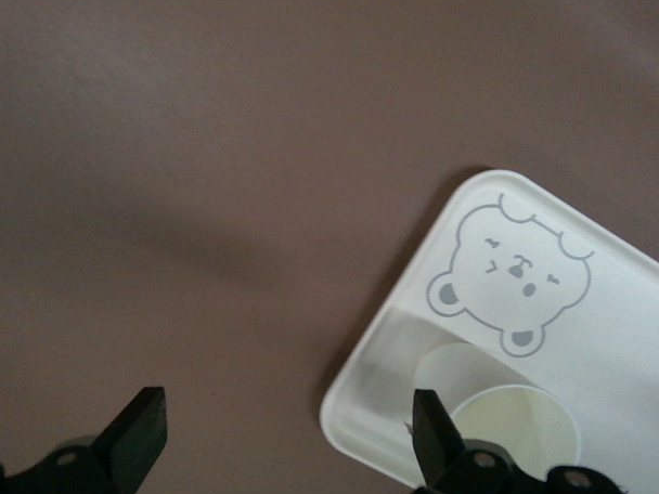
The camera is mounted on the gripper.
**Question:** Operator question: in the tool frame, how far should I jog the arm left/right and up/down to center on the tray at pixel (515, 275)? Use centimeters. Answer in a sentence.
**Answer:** To center the tray at pixel (515, 275) on the tool axis, the gripper moves 14.6 cm to the right and 3.6 cm up.

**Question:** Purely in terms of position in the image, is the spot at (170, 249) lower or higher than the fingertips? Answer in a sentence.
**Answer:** The spot at (170, 249) is higher in the image.

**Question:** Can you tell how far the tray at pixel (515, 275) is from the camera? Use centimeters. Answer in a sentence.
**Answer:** Along the camera's viewing axis, the tray at pixel (515, 275) is 28.5 cm out.

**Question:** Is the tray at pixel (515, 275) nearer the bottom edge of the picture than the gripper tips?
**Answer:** No.

